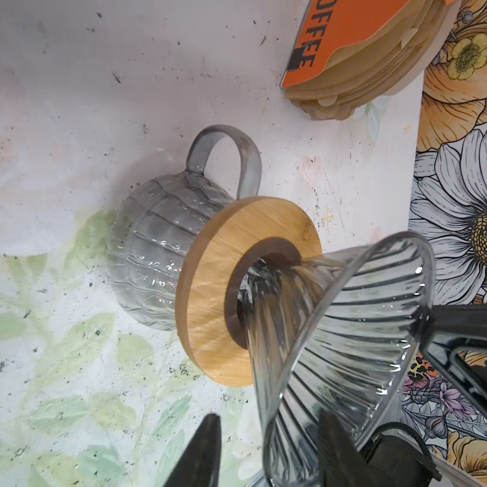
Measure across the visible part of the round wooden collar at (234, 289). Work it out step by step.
Real size ≈ 8.9 cm
Edges: (195, 363), (283, 199)
Size in pixels = √((283 - 195)² + (363 - 199)²) = 186 px
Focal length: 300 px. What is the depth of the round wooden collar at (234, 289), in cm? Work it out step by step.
Distance = focal length · real size / size in pixels = 300 · 8.9 / 186 = 14.4 cm
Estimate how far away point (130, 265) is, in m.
0.18
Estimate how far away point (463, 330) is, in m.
0.14
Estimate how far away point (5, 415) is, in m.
0.19
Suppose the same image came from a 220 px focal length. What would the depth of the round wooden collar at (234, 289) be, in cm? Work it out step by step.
Distance = focal length · real size / size in pixels = 220 · 8.9 / 186 = 10.5 cm
